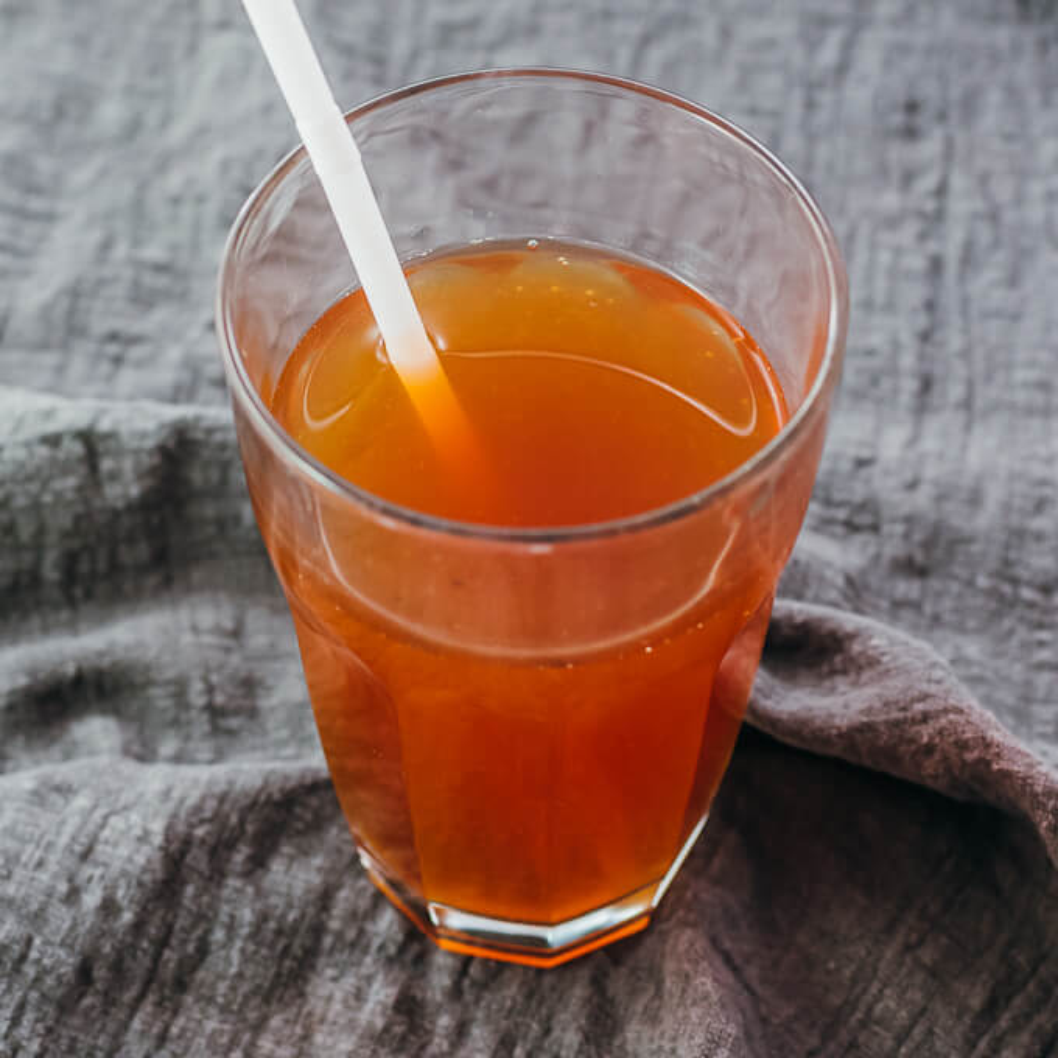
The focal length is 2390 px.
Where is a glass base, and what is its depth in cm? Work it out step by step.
Position in the image: (528, 935)
Edges: (394, 904), (649, 917)
Apparent size = sqrt((649 - 394)^2 + (917 - 904)^2) = 255 px
Physical size: about 4.6 cm
Depth = focal length * physical size / apparent size = 2390 * 4.6 / 255 = 43.1 cm
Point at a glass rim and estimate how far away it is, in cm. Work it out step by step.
Position in the image: (537, 534)
Edges: (224, 357), (845, 305)
Apparent size = sqrt((845 - 224)^2 + (357 - 305)^2) = 623 px
Physical size: about 8.8 cm
Depth = focal length * physical size / apparent size = 2390 * 8.8 / 623 = 33.8 cm
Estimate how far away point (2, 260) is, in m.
0.516
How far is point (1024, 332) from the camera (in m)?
0.506
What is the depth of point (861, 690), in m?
0.435
